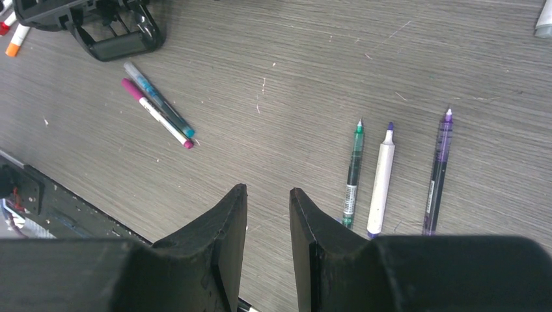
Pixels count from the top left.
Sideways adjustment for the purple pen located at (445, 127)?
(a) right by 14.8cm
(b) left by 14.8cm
(a) right by 14.8cm
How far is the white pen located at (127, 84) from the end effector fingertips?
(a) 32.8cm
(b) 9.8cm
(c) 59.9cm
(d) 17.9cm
(a) 32.8cm
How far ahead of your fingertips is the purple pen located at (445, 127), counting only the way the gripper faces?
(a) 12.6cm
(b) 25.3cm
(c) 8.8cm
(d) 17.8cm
(c) 8.8cm
